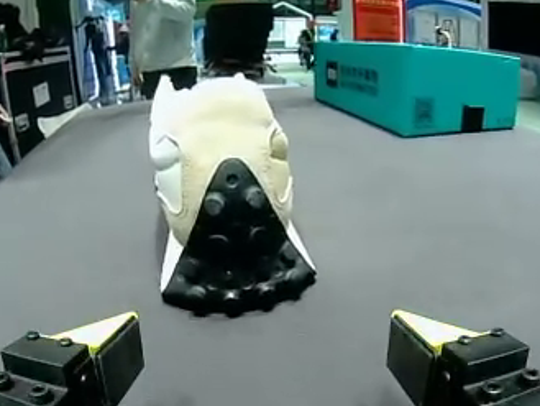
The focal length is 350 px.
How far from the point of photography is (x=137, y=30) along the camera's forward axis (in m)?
1.730

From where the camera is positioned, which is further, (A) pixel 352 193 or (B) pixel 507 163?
(B) pixel 507 163

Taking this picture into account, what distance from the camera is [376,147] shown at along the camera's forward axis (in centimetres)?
45.7

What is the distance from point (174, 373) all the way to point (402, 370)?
0.106 metres

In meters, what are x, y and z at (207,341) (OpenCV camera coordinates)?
(-0.032, 0.072, 0.170)

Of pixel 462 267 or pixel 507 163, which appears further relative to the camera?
pixel 507 163

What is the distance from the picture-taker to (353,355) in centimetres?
15.7

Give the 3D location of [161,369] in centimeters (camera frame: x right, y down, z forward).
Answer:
(-5.3, 8.2, 15.2)

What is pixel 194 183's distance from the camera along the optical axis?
166 mm

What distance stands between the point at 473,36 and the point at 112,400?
8.184 meters

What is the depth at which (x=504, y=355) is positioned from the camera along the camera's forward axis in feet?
0.211

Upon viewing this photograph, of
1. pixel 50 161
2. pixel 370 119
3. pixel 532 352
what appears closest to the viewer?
pixel 532 352

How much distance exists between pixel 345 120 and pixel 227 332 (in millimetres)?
502

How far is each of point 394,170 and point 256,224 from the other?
10.25 inches

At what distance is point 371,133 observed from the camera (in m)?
0.516

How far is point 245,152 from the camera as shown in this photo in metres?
0.165

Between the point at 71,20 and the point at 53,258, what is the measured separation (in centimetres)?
572.7

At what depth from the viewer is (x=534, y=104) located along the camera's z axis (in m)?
4.843

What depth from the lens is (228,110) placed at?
0.537 ft

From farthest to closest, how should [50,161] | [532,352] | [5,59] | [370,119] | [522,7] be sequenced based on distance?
[522,7] → [5,59] → [370,119] → [50,161] → [532,352]

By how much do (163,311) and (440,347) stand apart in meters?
0.157

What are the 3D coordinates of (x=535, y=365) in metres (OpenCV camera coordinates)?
(0.138, 0.086, 0.126)

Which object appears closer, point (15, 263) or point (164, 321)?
point (164, 321)
